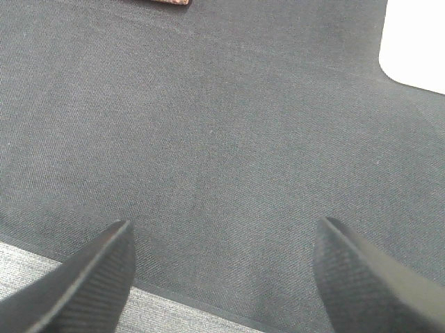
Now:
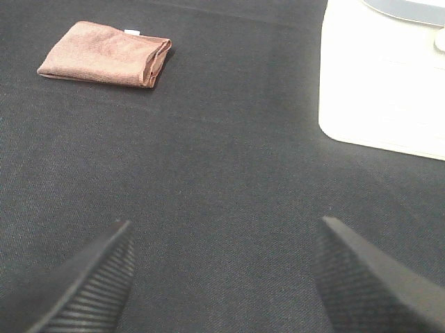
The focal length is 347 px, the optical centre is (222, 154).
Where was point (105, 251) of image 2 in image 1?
on the gripper
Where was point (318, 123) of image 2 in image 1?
[378, 59]
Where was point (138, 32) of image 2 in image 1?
out of view
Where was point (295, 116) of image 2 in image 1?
[351, 49]
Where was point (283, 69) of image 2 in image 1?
out of view
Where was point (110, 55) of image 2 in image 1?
out of view
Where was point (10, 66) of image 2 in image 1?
out of view
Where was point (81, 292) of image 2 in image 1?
on the gripper
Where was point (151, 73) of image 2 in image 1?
out of view
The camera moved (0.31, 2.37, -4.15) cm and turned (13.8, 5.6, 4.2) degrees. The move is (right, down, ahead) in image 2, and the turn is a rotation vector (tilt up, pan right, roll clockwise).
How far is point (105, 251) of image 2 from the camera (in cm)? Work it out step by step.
Match in image 1: it moves with the camera, so can't triangulate
Estimated depth ~ 9.3 cm
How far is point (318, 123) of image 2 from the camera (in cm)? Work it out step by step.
Match in image 1: (378, 59)
Lens distortion: small
Corrected for the turn = (378, 59) rotated by (-13.8, -5.6, -4.2) degrees = (330, 138)
Disparity in y = 138 - 123 = 15 px
Pixels from centre = 138 - 154 = -16 px
Depth = (focal length * move down - pixels from centre * move ahead) / disparity = (347 * 2.37 - (-16) * (-4.15)) / 15 = (822.39 - 66.4) / 15 = 755.99 / 15 = 50.4 cm
